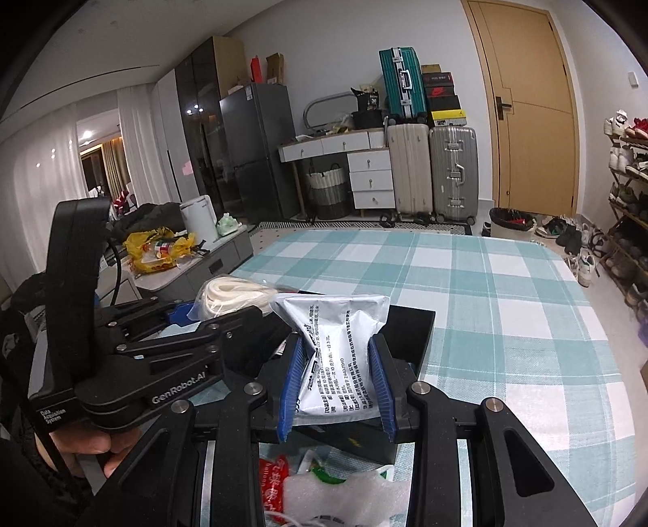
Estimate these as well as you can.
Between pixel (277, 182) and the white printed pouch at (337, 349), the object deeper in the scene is pixel (277, 182).
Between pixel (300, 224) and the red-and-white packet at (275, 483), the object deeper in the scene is pixel (300, 224).
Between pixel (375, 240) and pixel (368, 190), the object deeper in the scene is pixel (368, 190).
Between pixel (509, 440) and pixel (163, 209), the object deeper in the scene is pixel (163, 209).
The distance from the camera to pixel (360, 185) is 1.91 m.
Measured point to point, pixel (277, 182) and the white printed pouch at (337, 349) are 2.35 m apart.
